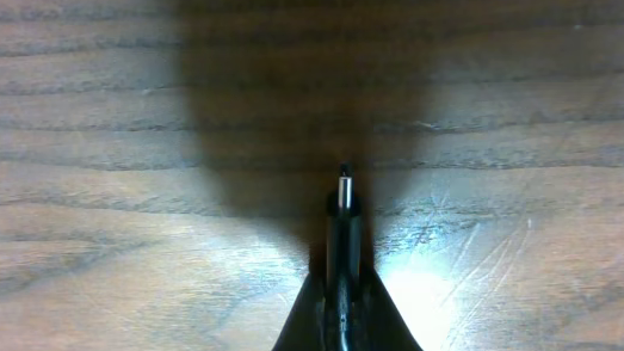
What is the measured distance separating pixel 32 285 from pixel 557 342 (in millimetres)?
143

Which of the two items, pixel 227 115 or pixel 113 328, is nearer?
pixel 227 115

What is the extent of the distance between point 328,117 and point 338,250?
31mm

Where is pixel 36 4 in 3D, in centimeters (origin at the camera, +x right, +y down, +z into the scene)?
(-4.4, -2.7, 6.3)

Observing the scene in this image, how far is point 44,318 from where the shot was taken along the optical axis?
11.3cm

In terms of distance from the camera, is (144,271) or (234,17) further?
(144,271)

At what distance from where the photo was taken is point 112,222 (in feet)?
0.29

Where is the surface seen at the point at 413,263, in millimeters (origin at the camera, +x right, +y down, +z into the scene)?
(24, 21, 92)

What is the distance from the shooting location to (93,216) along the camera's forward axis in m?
0.09

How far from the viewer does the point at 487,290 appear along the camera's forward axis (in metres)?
0.10

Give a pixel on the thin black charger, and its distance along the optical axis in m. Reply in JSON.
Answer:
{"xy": [344, 217], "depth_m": 0.083}

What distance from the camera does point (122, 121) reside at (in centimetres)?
7.4

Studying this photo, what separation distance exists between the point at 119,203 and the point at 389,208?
2.30 inches

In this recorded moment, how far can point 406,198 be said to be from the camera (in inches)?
3.18

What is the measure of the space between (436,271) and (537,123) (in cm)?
4.2

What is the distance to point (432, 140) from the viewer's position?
72 millimetres

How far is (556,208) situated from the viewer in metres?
0.08

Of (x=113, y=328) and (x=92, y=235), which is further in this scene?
(x=113, y=328)
